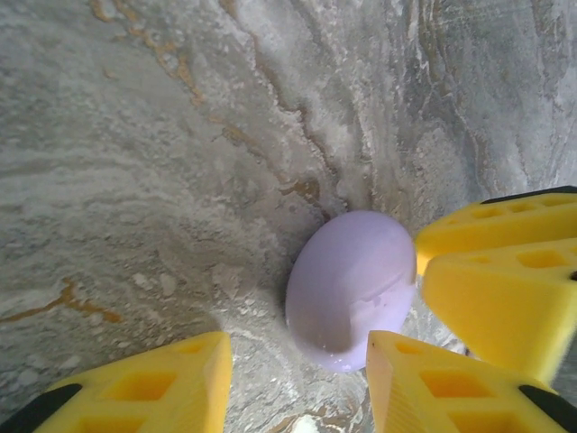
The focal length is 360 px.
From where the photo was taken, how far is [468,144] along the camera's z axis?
165 mm

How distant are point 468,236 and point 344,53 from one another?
0.074 metres

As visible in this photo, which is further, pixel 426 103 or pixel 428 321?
pixel 428 321

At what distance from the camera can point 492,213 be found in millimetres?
132

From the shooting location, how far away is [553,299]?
0.080 meters

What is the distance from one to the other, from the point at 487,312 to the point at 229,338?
68 mm

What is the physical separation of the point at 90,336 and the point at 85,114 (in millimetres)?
43

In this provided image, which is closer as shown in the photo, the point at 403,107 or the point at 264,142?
the point at 264,142

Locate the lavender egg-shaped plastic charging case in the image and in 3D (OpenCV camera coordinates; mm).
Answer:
(352, 284), at (15, 18, 93)

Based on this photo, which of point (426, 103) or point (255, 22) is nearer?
point (255, 22)

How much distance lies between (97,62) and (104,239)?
0.106 ft

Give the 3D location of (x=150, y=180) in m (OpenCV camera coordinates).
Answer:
(-0.029, -0.007, 0.072)

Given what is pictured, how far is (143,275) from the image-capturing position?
75 mm

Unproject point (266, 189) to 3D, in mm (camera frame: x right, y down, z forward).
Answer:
(-7, -7, 92)

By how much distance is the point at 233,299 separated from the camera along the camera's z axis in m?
0.093

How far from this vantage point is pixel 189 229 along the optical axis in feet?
0.263

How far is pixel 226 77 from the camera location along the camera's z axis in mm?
78

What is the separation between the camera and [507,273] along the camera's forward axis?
3.48 inches
